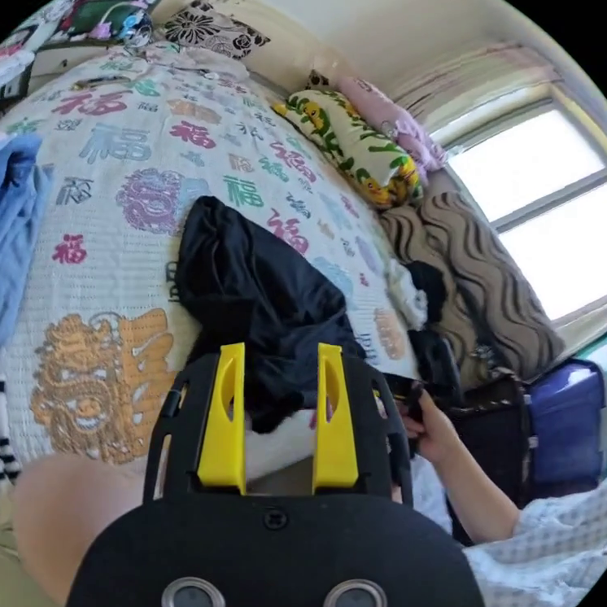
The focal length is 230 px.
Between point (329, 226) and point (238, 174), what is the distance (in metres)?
0.333

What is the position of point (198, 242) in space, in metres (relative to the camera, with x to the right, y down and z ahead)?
(-0.168, -0.103, 0.344)

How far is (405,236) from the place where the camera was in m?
1.260

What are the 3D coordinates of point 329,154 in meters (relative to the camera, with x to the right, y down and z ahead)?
(0.170, -0.910, 1.252)

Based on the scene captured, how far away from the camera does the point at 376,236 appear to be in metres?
1.129

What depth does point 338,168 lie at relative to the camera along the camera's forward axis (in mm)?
1279

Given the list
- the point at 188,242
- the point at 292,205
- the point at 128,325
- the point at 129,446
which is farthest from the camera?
the point at 292,205

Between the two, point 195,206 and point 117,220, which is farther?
point 195,206

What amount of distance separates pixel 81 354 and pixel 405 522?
0.320 meters

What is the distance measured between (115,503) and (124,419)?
105 mm

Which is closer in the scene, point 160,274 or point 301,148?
point 160,274

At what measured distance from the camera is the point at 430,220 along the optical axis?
1236 millimetres

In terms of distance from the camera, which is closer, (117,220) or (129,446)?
(129,446)

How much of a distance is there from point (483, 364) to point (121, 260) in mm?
1407

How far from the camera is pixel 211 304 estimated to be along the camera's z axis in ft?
0.962

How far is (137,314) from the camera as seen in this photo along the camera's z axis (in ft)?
0.822

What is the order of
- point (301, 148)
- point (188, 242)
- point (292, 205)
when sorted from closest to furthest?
point (188, 242)
point (292, 205)
point (301, 148)

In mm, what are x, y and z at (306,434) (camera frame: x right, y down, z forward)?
(9, 232, 364)

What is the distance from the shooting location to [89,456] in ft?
0.458

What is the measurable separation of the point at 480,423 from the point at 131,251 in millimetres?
1132

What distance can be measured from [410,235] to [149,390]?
4.599 ft

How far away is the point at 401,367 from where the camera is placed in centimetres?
70.0

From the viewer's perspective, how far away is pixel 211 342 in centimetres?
29.1
